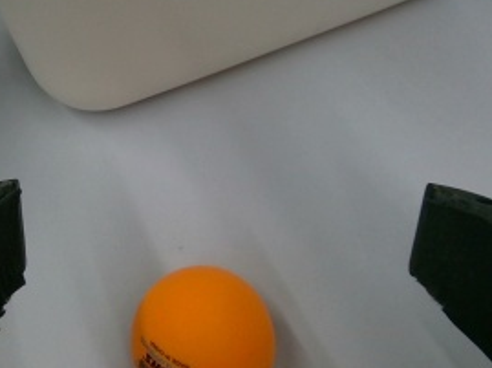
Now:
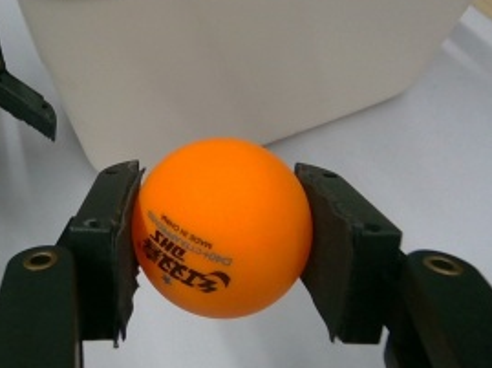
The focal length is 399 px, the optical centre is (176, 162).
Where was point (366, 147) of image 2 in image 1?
[410, 47]
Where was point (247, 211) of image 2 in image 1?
moved
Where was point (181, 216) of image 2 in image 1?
moved
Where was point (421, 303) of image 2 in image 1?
on the gripper
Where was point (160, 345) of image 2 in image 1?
hidden
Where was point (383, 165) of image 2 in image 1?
[437, 65]
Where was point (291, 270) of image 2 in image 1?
on the gripper
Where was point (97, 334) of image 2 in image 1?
on the gripper
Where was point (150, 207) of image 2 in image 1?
moved
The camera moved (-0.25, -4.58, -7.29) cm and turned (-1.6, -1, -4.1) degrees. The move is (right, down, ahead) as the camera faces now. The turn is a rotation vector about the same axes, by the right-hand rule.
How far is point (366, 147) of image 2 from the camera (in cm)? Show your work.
Same point in image 1: (410, 47)
Lens distortion: small
Corrected for the turn = (410, 47) rotated by (1.6, 1, 4.1) degrees = (430, 51)
Shift in y = 51 - 147 = -96 px
Pixels from centre = 51 - 162 = -111 px
Depth = (focal length * move down - pixels from centre * move ahead) / shift = (399 * (-4.58) - (-111) * (-7.29)) / (-96) = (-1827.42 - 809.19) / (-96) = -2636.61 / (-96) = 27.5 cm
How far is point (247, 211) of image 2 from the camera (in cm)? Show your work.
Same point in image 1: it moved, so can't triangulate
Estimated depth ~ 6.4 cm
